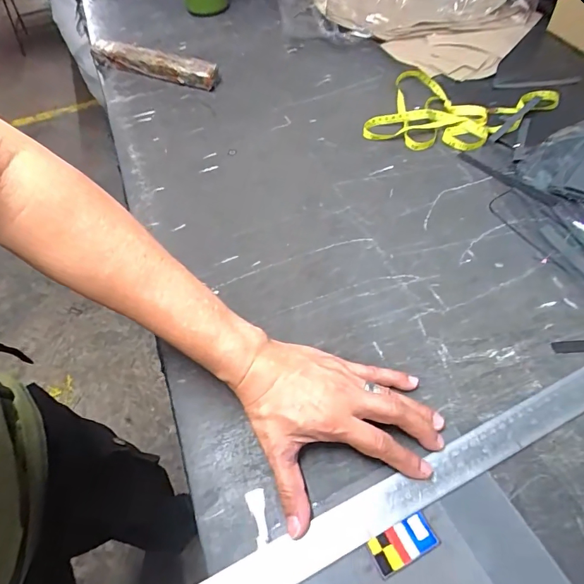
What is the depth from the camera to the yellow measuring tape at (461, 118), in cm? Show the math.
Edges: (395, 83), (558, 106)
Real size across the line of sight ≈ 24.6 cm
Size in pixels = sqrt((558 - 395)^2 + (106 - 83)^2) = 165 px
Focal length ≈ 390 px
Distance from the camera = focal length * real size / size in pixels = 390 * 24.6 / 165 = 58.1 cm
